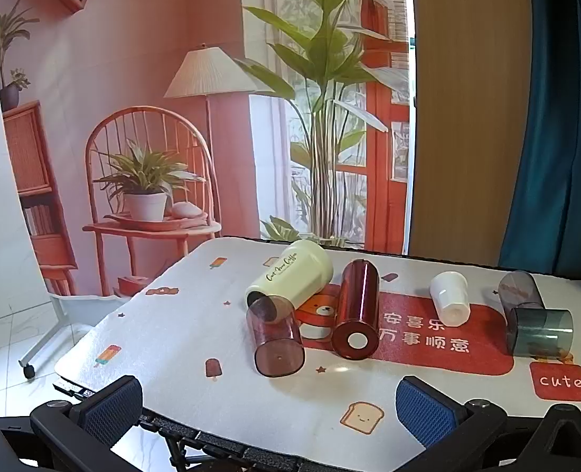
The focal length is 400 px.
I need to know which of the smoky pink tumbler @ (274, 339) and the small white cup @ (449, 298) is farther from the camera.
The small white cup.
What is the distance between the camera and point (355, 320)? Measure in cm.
48.5 cm.
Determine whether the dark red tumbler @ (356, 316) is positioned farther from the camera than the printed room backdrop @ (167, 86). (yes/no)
No.
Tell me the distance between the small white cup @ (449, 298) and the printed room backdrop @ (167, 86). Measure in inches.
32.4 in.
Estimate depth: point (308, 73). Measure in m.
0.884 m.
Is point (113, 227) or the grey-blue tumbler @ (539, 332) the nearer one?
The grey-blue tumbler @ (539, 332).
